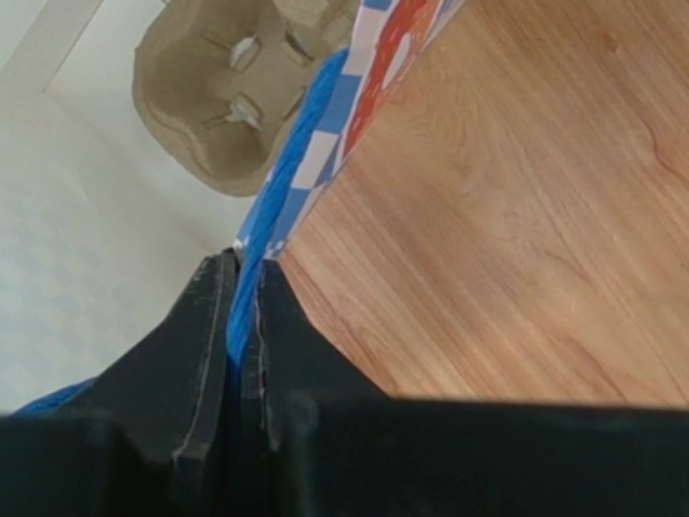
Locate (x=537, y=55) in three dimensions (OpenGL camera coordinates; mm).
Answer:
(92, 99, -388)

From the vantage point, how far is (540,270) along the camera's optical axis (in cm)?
41.9

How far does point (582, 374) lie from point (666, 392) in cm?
4.0

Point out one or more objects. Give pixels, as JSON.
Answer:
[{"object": "brown pulp carrier", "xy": [291, 24]}]

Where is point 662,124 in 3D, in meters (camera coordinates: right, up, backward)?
(0.149, 0.064, -0.389)

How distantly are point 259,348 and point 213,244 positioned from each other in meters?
0.353

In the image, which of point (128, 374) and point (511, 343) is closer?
point (128, 374)

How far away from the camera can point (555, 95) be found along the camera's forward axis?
39.2 centimetres

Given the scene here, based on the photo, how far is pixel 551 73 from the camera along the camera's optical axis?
39.0 centimetres

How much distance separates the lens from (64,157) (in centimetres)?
40.5

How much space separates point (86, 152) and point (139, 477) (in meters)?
0.415

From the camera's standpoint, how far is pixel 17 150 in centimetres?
37.7

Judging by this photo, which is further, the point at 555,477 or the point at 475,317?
the point at 475,317

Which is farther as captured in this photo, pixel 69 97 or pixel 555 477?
pixel 69 97

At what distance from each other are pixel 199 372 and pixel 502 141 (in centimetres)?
33.5

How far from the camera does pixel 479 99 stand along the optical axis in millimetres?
399

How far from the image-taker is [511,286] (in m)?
0.423

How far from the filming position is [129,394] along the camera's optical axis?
82mm
